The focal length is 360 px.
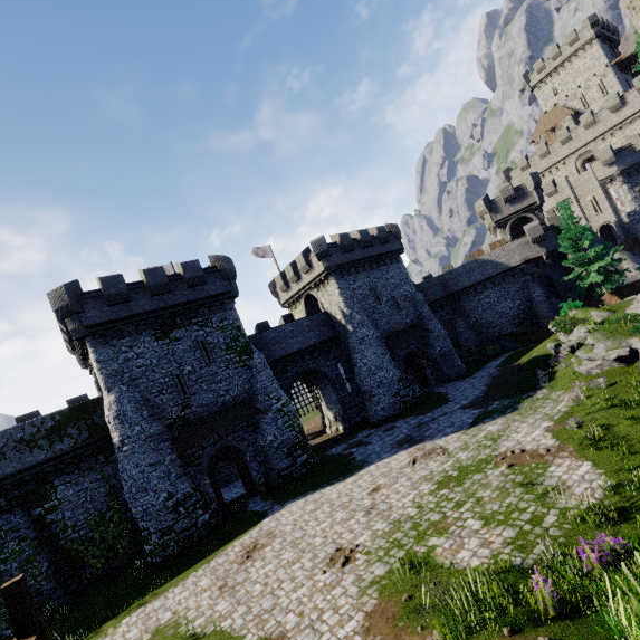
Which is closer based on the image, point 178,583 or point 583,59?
point 178,583

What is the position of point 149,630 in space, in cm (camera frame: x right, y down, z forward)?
(-622, 1131, 1263)

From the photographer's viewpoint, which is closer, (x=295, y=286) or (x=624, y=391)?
(x=624, y=391)

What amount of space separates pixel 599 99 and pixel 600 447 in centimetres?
6900

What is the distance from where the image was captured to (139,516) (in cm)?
2017

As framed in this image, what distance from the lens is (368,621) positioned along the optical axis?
8.89m

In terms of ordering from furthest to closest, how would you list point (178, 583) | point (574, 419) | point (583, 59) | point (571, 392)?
point (583, 59) > point (571, 392) > point (178, 583) > point (574, 419)

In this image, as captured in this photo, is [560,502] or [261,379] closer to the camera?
[560,502]

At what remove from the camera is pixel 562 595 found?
7.36 m

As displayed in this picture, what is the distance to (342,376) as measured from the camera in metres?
34.3

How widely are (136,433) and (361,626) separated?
56.1 feet

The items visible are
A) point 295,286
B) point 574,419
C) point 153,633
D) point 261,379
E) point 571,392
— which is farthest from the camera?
point 295,286

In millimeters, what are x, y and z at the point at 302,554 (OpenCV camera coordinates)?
(-693, 9023, 13426)

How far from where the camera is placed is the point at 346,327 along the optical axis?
3343 cm

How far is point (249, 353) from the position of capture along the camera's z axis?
87.9 feet

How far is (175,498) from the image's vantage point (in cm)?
2060

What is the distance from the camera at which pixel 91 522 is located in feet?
70.9

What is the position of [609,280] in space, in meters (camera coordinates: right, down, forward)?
(24.77, -3.30, 30.73)

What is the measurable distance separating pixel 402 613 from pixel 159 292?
2203cm

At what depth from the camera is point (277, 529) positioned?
1653 cm

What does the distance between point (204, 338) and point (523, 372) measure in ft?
78.1

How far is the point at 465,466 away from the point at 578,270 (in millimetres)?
26789

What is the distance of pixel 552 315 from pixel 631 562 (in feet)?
115
